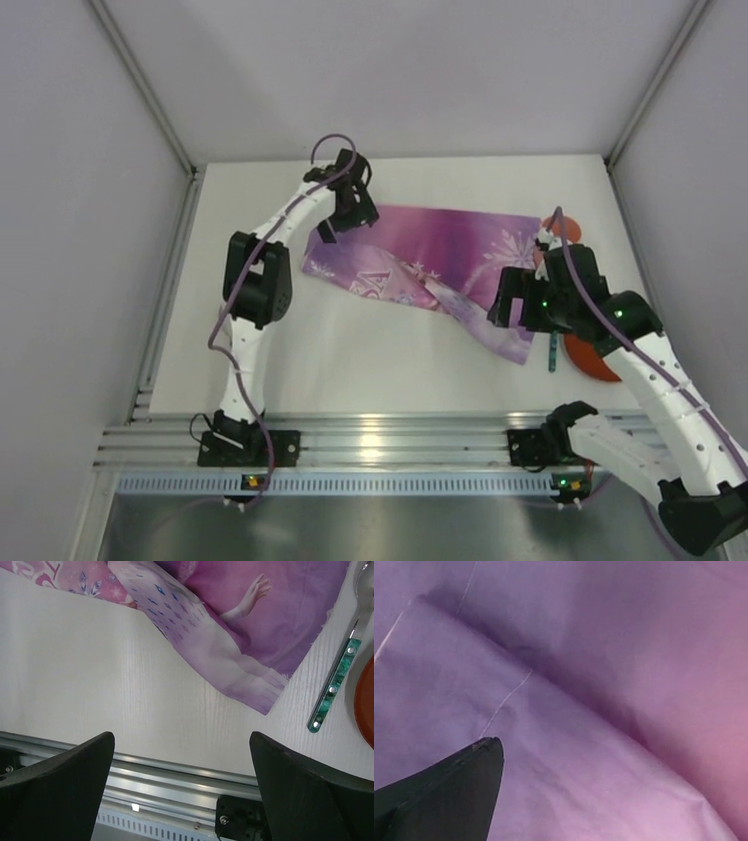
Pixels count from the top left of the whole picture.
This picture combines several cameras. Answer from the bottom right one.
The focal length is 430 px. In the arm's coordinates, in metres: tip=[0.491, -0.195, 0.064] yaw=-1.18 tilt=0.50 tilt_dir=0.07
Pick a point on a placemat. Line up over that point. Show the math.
Placemat: at (706, 623)
Going straight down, the gripper lands at: (610, 700)
Error right in the picture ≈ 0.039 m
Error up in the picture ≈ 0.032 m
Picture right, in the arm's axes = (cos(yaw), sin(yaw)) = (cos(-1.18), sin(-1.18)) = (0.381, -0.925)
Picture up, in the arm's axes = (-sin(yaw), cos(yaw)) = (0.925, 0.381)
Move = error right · picture right + error up · picture up = 0.039 · (0.381, -0.925) + 0.032 · (0.925, 0.381) = (0.044, -0.024) m
New position = tip + move = (0.491, -0.195) + (0.044, -0.024) = (0.535, -0.219) m
Length of the move = √(0.044² + (-0.024)²) = 0.050 m
Lined up already (within 0.02 m)? 0.050 ≥ 0.02, so no
